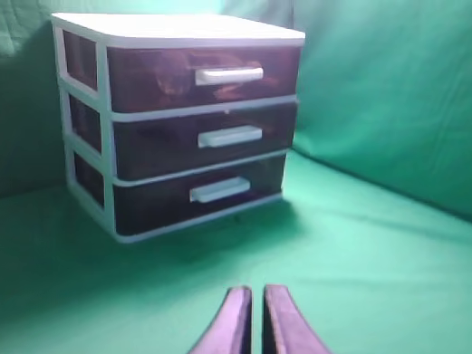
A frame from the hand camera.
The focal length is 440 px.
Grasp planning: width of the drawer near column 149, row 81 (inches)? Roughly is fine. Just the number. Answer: 3
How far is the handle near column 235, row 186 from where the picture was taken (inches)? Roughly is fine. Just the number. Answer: 30
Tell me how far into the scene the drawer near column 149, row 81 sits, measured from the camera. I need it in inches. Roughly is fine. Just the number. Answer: 23
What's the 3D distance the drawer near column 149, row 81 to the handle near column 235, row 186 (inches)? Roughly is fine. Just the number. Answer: 9
